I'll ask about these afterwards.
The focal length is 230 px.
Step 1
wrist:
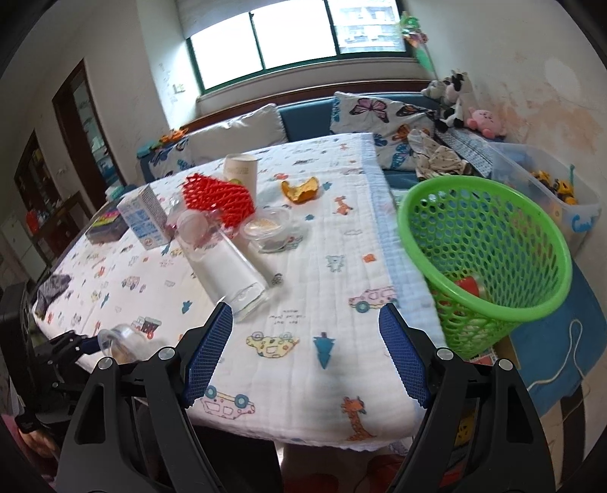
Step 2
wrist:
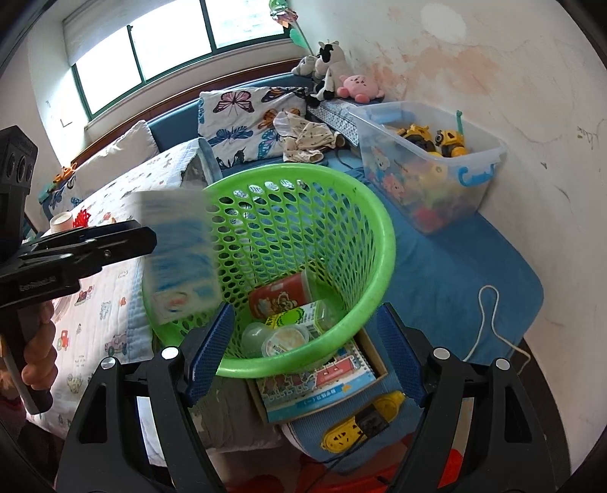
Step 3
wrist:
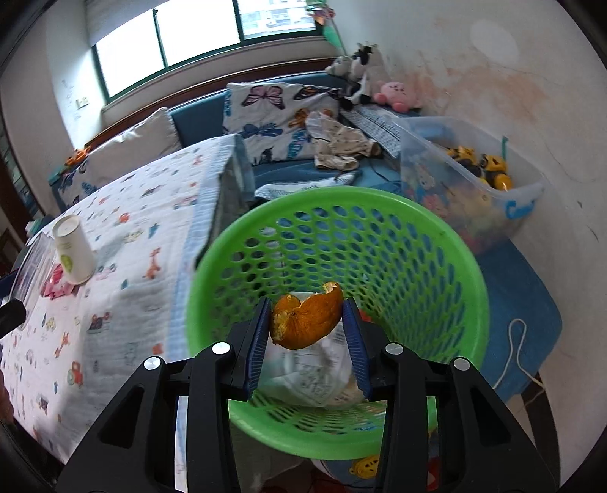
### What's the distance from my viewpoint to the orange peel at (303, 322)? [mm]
109

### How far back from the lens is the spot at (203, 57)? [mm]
1319

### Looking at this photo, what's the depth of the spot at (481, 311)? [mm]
149

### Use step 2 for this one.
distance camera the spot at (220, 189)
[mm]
306

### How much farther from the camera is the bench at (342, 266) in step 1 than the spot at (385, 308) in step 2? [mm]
142

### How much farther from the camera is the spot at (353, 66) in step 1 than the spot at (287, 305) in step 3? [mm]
1387

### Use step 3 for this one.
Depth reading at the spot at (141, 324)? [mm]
185

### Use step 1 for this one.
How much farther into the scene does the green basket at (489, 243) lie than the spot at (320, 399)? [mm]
189

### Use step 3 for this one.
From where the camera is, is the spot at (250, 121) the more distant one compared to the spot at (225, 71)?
No.

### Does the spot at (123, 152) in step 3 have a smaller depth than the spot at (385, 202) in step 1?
No.

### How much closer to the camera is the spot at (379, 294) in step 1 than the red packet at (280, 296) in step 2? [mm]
166

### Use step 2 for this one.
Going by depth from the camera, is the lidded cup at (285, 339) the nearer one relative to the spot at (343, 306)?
Yes.

